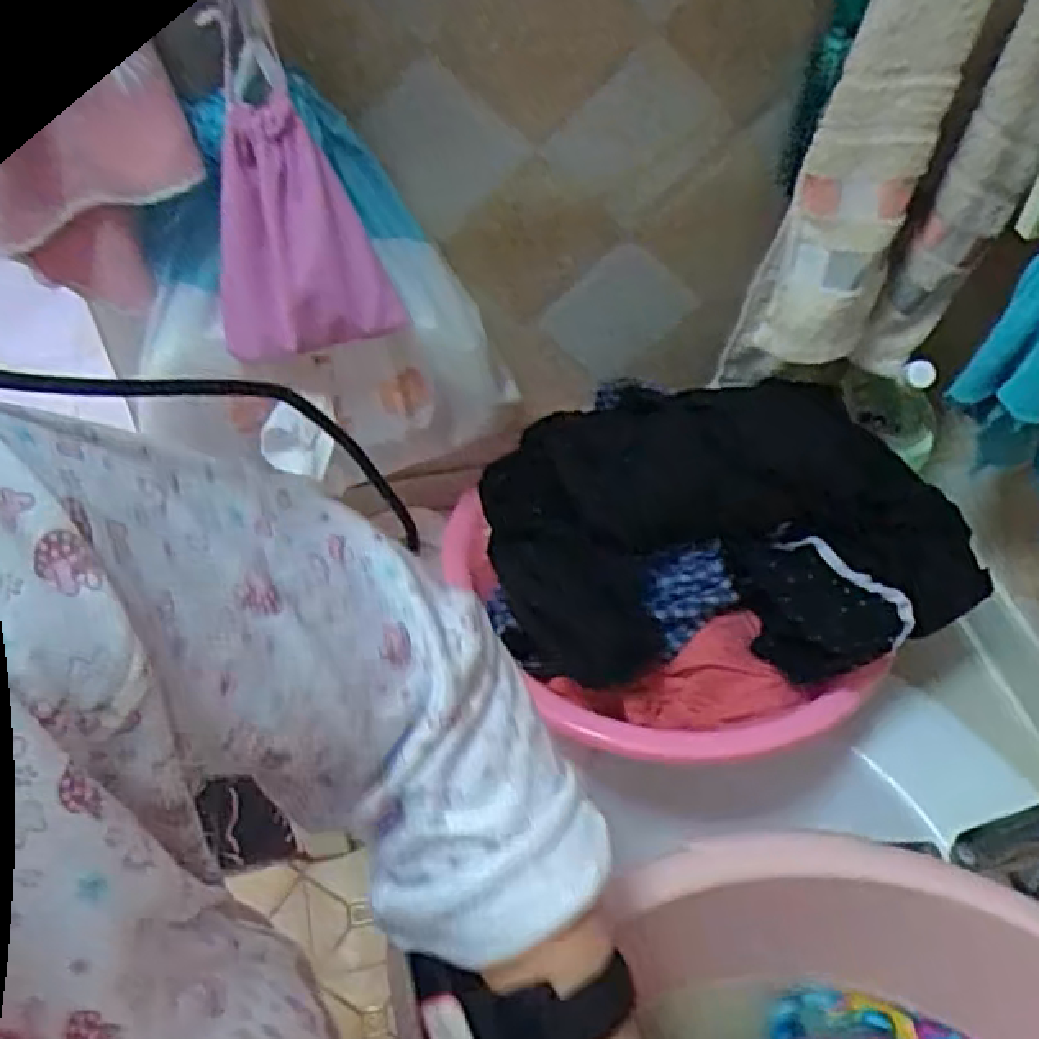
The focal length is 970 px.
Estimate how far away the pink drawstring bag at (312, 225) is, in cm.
55.2
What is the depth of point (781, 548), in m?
0.615
